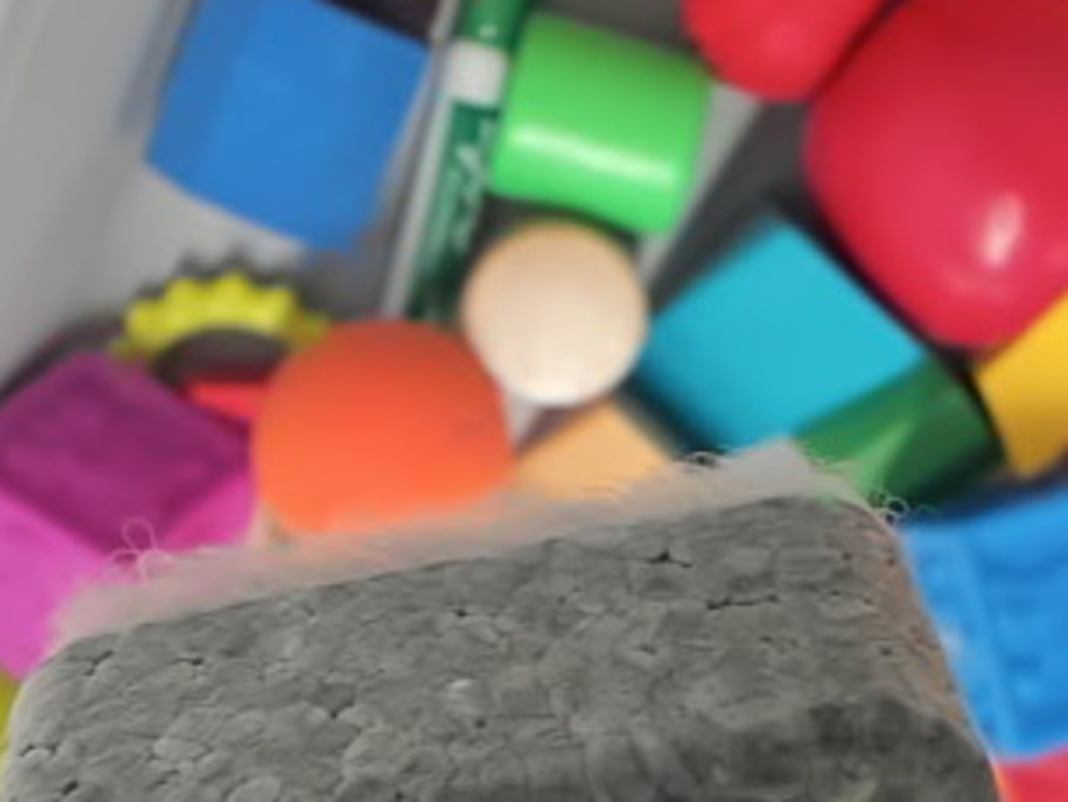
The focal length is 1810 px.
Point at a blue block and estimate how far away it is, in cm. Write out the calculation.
Position in the image: (292, 89)
Opposite edges: (176, 63), (399, 149)
Size in the image = sqrt((399 - 176)^2 + (149 - 63)^2) = 239 px
Real size: about 5.1 cm
Distance = focal length * real size / size in the image = 1810 * 5.1 / 239 = 38.6 cm
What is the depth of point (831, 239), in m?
0.442
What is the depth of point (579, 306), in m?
0.410
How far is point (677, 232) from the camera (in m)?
0.454
